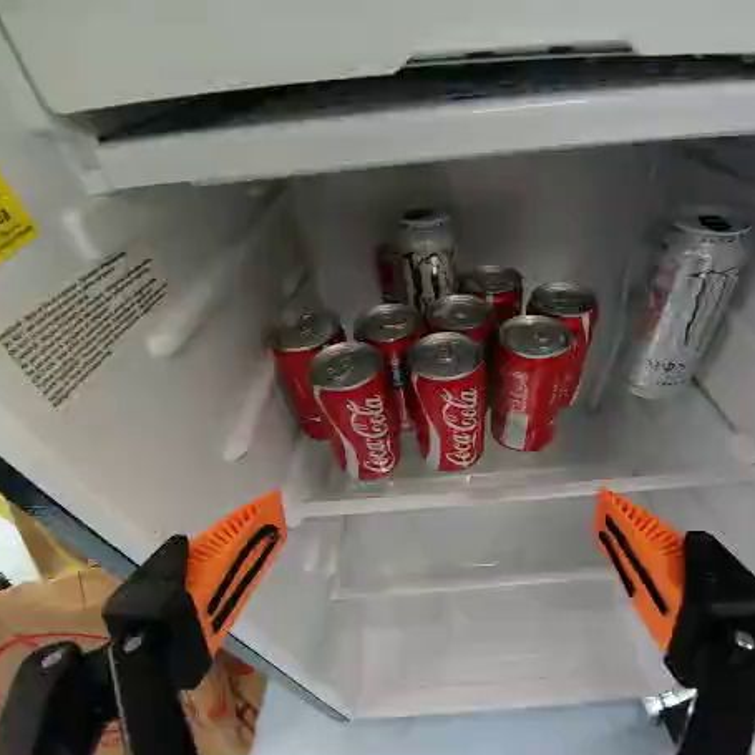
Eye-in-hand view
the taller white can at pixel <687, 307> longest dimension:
16 cm
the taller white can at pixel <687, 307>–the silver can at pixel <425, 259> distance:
22 cm
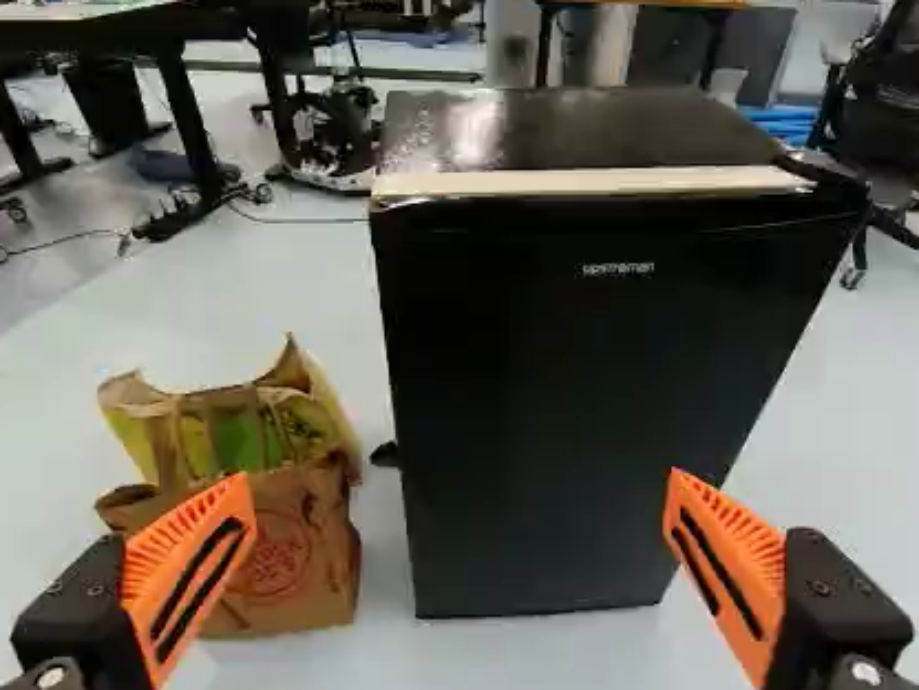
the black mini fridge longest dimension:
86 cm
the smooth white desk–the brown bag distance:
180 cm
